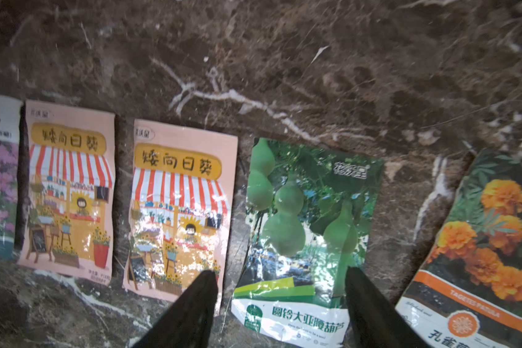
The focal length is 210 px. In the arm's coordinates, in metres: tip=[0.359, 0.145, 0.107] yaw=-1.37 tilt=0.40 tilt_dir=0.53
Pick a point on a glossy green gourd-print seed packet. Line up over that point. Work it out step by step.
Glossy green gourd-print seed packet: at (312, 188)
Going straight down, the gripper lands at: (295, 214)
Gap right in the image ≈ 0.016 m
Gap up in the image ≈ 0.022 m
Image right, in the arm's axes = (cos(yaw), sin(yaw)) = (cos(-1.37), sin(-1.37)) = (0.199, -0.980)
Image up, in the arm's axes = (-sin(yaw), cos(yaw)) = (0.980, 0.199)
Move = gap right × image right + gap up × image up = 0.016 × (0.199, -0.980) + 0.022 × (0.980, 0.199) = (0.025, -0.011) m
Goal = tip + move = (0.359, 0.145) + (0.025, -0.011) = (0.384, 0.134) m
Distance to move = √(0.025² + (-0.011)²) = 0.027 m
Lined up to begin with (within 0.02 m)? 0.027 ≥ 0.02, so no
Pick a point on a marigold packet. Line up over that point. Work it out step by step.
Marigold packet: at (489, 293)
Going straight down, the gripper lands at: (295, 214)
Gap right in the image ≈ 0.161 m
Gap up in the image ≈ -0.056 m
Image right, in the arm's axes = (cos(yaw), sin(yaw)) = (cos(-1.37), sin(-1.37)) = (0.199, -0.980)
Image up, in the arm's axes = (-sin(yaw), cos(yaw)) = (0.980, 0.199)
Move = gap right × image right + gap up × image up = 0.161 × (0.199, -0.980) + (-0.056) × (0.980, 0.199) = (-0.023, -0.169) m
Goal = tip + move = (0.359, 0.145) + (-0.023, -0.169) = (0.336, -0.024) m
Distance to move = √((-0.023)² + (-0.169)²) = 0.171 m
Lined up to begin with (within 0.02 m)? 0.171 ≥ 0.02, so no
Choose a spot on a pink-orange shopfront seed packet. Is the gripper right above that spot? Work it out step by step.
Pink-orange shopfront seed packet: at (69, 229)
Going straight down, the gripper lands at: (295, 214)
Gap right in the image ≈ -0.244 m
Gap up in the image ≈ -0.028 m
Image right, in the arm's axes = (cos(yaw), sin(yaw)) = (cos(-1.37), sin(-1.37)) = (0.199, -0.980)
Image up, in the arm's axes = (-sin(yaw), cos(yaw)) = (0.980, 0.199)
Move = gap right × image right + gap up × image up = -0.244 × (0.199, -0.980) + (-0.028) × (0.980, 0.199) = (-0.076, 0.234) m
Goal = tip + move = (0.359, 0.145) + (-0.076, 0.234) = (0.283, 0.379) m
Distance to move = √((-0.076)² + 0.234²) = 0.246 m
Lined up (within 0.02 m)? 0.246 ≥ 0.02, so no
